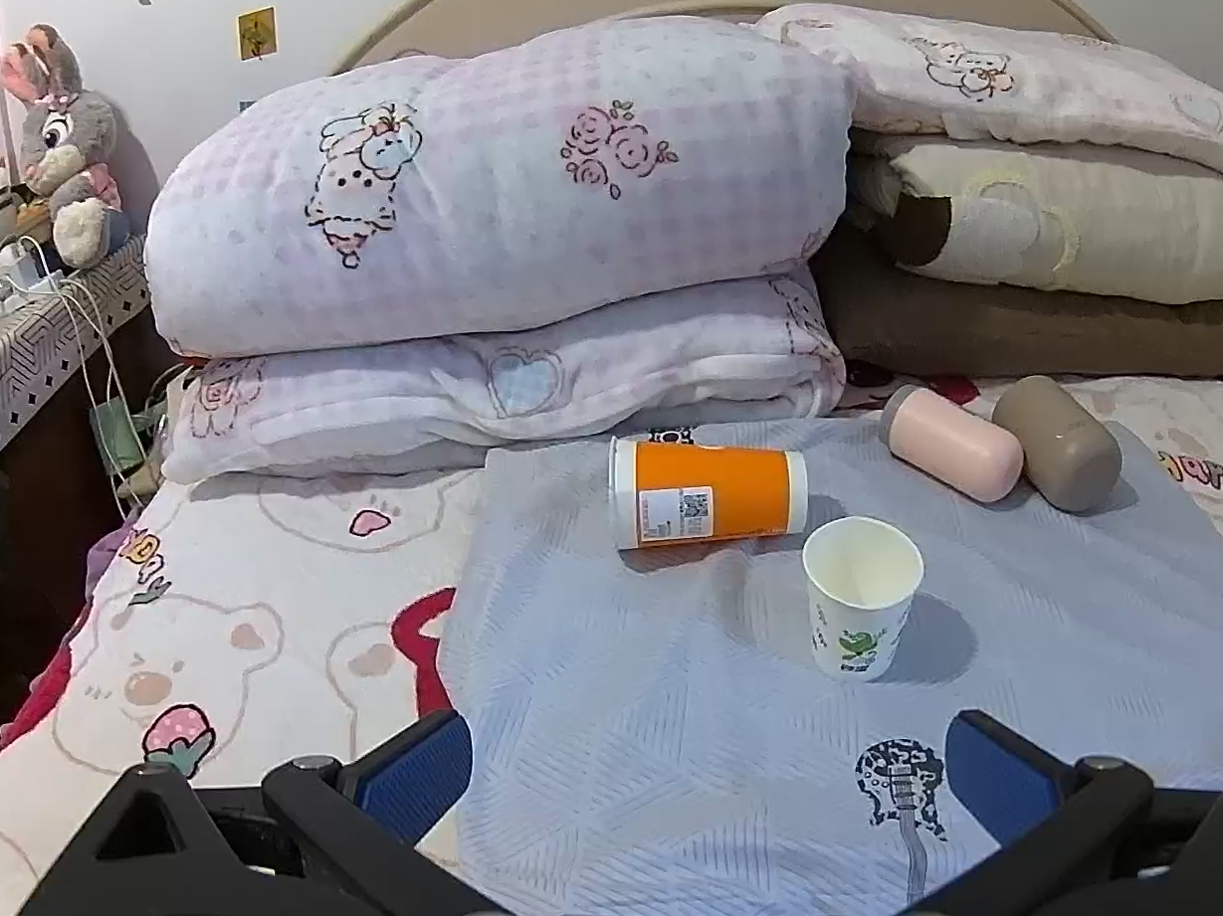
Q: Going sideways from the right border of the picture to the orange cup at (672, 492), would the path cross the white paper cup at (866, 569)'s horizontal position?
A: yes
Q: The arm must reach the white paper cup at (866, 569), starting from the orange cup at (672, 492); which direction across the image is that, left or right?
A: right
